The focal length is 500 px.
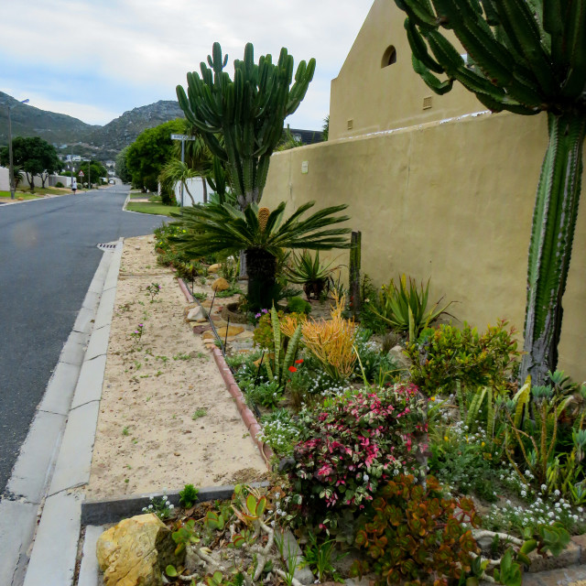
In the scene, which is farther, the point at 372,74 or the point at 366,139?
the point at 372,74

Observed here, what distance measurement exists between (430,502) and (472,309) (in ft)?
10.4

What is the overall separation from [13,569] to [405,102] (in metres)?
8.43

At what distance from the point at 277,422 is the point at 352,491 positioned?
1.21 metres

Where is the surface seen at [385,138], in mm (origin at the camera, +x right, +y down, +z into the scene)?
(1245, -2066, 6680)

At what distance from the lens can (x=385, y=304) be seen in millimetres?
6148

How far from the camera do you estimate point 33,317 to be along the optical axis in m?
6.89

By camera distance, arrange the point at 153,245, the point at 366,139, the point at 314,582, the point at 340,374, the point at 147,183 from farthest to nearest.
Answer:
the point at 147,183 > the point at 153,245 > the point at 366,139 > the point at 340,374 > the point at 314,582

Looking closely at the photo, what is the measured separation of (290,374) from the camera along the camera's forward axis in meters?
4.43

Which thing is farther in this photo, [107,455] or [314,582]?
[107,455]

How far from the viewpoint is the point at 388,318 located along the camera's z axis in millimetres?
6047

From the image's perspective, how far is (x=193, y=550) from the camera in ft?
8.50

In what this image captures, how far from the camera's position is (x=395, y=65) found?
8.82 metres

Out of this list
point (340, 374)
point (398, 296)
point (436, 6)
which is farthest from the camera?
point (398, 296)

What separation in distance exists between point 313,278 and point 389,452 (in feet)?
17.0

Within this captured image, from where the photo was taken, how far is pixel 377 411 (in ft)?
9.15

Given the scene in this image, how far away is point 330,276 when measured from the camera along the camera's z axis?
26.2 feet

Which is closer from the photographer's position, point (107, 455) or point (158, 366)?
point (107, 455)

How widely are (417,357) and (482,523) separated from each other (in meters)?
1.76

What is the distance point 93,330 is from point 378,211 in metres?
4.14

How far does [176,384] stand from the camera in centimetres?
477

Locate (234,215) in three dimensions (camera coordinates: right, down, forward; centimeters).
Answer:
(-74, -99, 636)

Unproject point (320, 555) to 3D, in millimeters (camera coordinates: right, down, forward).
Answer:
(134, 1303, 2477)
